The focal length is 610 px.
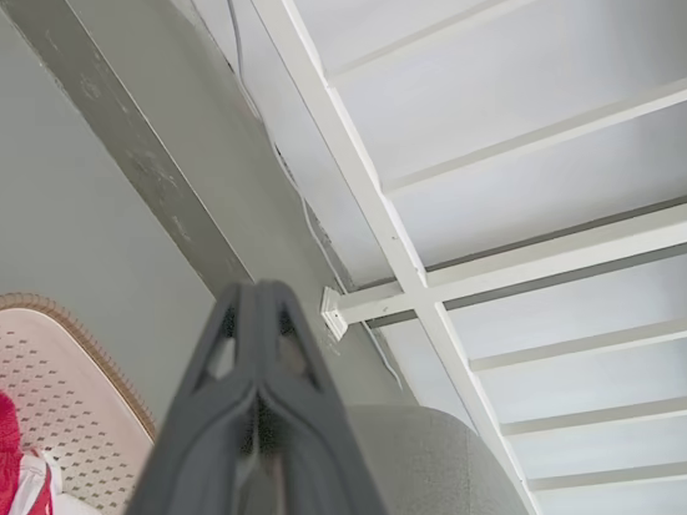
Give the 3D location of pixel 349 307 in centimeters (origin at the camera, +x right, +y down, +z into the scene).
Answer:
(0.9, 8.5, 106.0)

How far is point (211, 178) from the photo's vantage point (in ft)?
2.724

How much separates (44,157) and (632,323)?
42.81 inches

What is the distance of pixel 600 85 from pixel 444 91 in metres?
0.233

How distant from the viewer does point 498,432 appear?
3.989 ft

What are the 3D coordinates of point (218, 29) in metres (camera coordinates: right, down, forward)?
(-0.202, -0.374, 0.980)

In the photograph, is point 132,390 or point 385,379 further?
point 385,379

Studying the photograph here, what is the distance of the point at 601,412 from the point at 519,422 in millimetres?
148

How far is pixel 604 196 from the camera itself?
1.138m

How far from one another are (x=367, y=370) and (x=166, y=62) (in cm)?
66.9

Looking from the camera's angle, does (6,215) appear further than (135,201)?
No

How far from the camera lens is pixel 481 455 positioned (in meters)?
0.730

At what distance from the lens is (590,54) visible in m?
0.996

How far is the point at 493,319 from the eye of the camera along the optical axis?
129.9cm

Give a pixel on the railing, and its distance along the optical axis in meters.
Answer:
(304, 74), 0.804 meters

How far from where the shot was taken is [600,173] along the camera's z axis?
1.111m

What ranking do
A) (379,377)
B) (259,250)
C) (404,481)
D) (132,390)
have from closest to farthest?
1. (132,390)
2. (404,481)
3. (259,250)
4. (379,377)

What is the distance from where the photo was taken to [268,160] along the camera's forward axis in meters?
1.033
